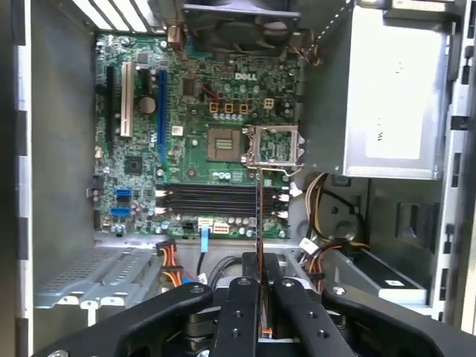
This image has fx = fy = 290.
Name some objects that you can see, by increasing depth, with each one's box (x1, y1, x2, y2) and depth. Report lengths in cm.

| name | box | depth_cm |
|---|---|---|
| black cooling fan | [183, 0, 300, 56] | 24.4 |
| orange wire bundle | [160, 246, 181, 287] | 33.5 |
| orange wire bundle | [309, 245, 342, 292] | 35.4 |
| green computer motherboard | [91, 34, 299, 239] | 35.9 |

